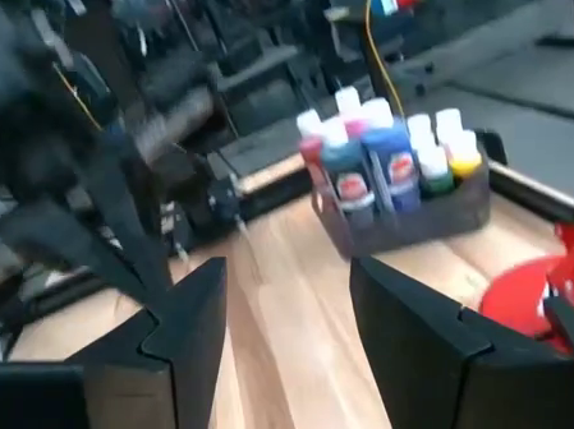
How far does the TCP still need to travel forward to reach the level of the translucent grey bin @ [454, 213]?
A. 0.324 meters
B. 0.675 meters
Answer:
A
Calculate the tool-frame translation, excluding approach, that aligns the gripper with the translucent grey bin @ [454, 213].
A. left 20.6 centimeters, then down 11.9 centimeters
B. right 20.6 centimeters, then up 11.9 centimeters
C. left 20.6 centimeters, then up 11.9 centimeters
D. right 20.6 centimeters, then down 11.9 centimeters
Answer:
D
